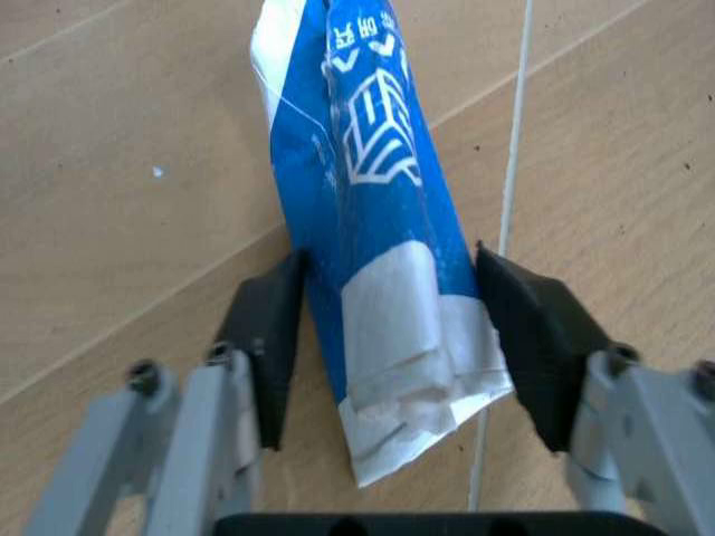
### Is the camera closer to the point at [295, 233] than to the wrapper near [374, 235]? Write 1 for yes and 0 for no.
0

